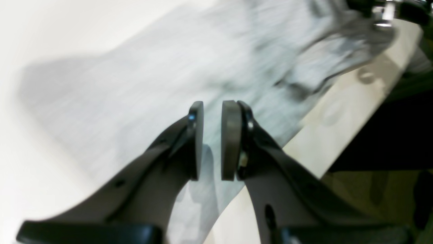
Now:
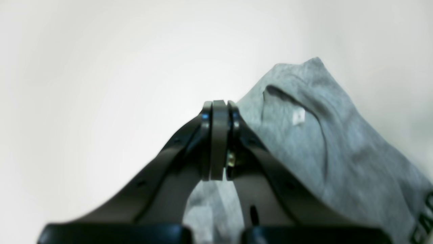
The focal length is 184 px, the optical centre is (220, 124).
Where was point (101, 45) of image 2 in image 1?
out of view
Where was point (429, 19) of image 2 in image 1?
out of view
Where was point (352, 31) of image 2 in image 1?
out of view
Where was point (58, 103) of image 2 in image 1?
out of view
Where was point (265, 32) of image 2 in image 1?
out of view
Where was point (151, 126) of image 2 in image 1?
out of view
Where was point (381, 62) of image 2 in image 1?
out of view
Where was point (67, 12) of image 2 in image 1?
out of view
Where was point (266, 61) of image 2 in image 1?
out of view
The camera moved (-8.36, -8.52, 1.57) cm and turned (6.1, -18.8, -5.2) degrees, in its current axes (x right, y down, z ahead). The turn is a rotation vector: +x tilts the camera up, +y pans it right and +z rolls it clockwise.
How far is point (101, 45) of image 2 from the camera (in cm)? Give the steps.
Same point in image 1: out of view, so can't triangulate
Estimated depth ≈ 24.0 cm
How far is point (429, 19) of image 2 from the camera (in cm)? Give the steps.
Same point in image 1: out of view, so can't triangulate
Estimated depth ≈ 23.3 cm
